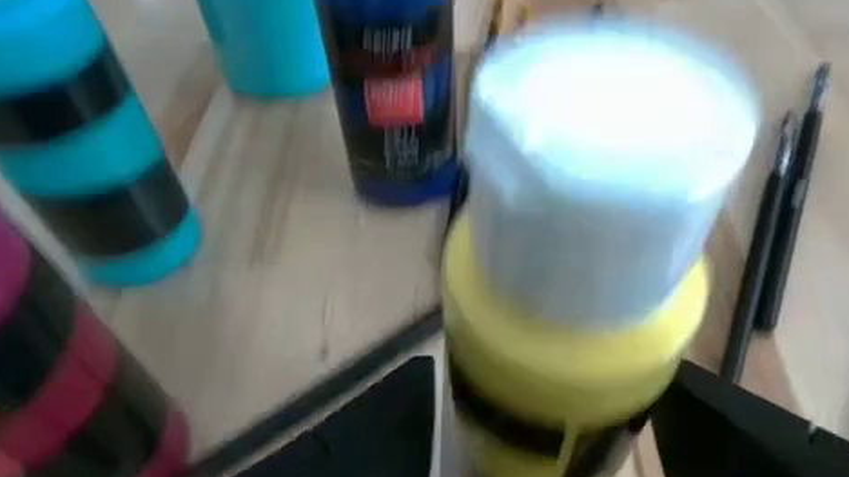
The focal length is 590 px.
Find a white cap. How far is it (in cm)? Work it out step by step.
Location: (615, 109)
Edges: (467, 138), (720, 202)
Apparent span = sqrt((720 - 467)^2 + (202 - 138)^2) = 261 px
Actual span: about 2.4 cm
Depth = focal length * actual span / apparent span = 590 * 2.4 / 261 = 5.4 cm
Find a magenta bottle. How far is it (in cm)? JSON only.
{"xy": [42, 419], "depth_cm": 9.3}
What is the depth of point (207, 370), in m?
0.146
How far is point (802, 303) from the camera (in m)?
0.166
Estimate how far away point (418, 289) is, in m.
0.164
